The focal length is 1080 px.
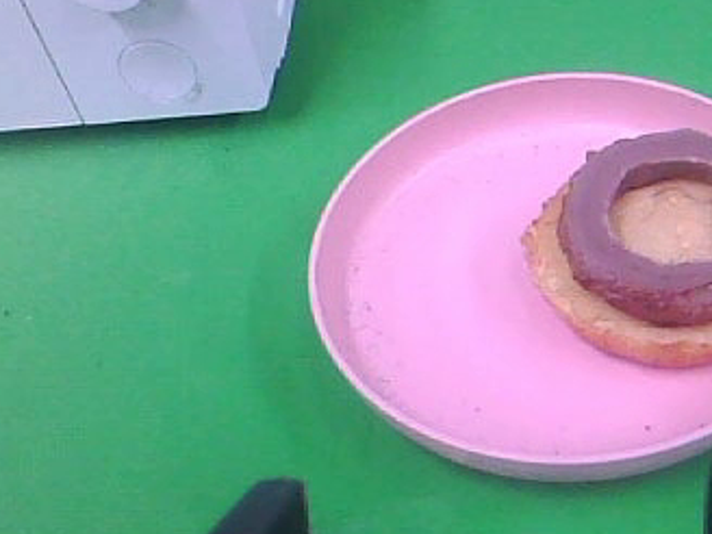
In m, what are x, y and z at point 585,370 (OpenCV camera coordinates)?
(0.091, 0.041, 0.424)

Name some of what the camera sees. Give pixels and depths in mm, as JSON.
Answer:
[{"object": "pink plate", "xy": [446, 326], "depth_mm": 450}]

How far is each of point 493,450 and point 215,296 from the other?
0.536ft

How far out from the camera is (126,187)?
0.547 m

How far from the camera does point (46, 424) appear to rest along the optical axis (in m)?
0.466

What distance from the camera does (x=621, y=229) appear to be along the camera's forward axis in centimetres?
43.1

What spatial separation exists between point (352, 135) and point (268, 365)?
138 mm

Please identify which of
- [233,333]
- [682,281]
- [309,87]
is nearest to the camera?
[682,281]

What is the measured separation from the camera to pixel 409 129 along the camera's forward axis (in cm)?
49.6

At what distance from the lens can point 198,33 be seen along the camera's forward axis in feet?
1.640

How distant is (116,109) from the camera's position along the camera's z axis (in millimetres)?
538

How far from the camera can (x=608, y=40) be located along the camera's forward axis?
56.0 centimetres

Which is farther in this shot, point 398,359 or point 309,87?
point 309,87

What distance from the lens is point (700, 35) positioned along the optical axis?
550mm

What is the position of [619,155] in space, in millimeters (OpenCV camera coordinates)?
(110, -47, 445)

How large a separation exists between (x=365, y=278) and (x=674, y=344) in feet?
0.448

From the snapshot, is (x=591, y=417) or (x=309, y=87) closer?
(x=591, y=417)

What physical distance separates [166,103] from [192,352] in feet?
0.423
